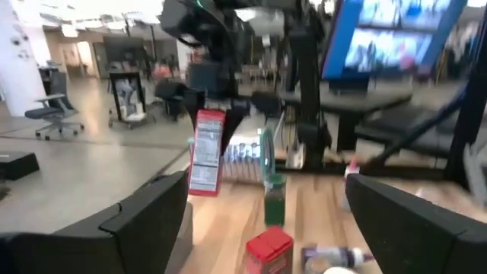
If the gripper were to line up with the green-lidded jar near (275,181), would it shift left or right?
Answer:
right
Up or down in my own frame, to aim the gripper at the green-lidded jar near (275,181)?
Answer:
down
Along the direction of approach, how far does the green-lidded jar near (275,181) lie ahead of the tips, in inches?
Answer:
13.9
